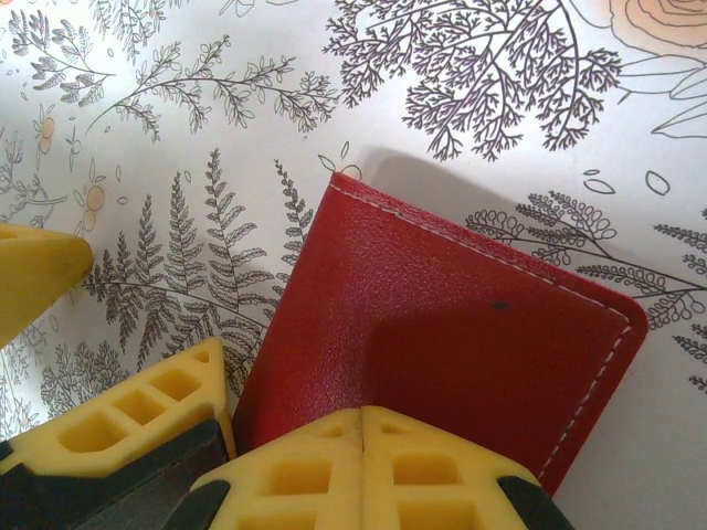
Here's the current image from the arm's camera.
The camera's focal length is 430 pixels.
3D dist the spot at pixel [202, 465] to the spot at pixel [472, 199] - 9cm
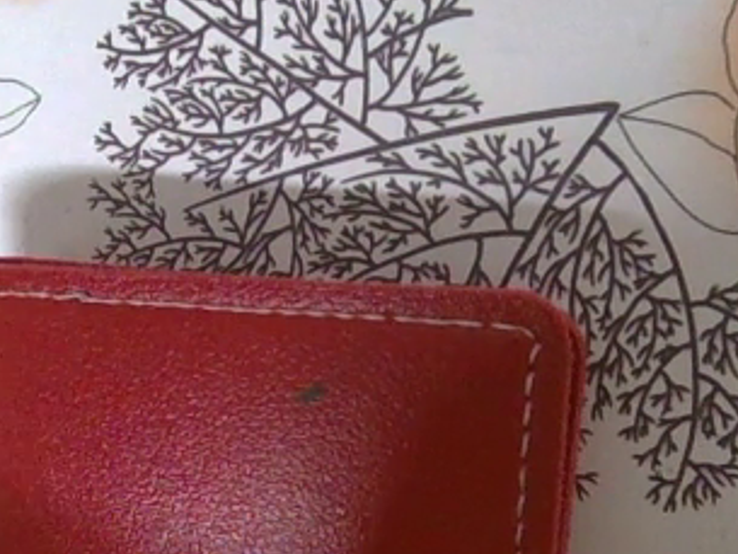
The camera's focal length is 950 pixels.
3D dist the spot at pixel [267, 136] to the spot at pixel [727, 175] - 5cm
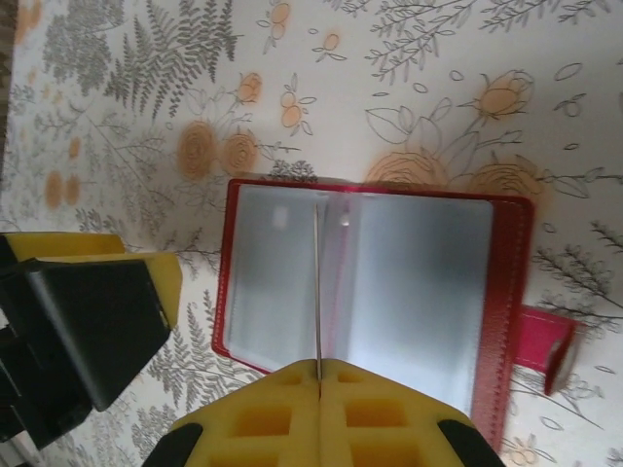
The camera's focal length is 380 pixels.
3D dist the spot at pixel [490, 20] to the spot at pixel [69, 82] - 37cm
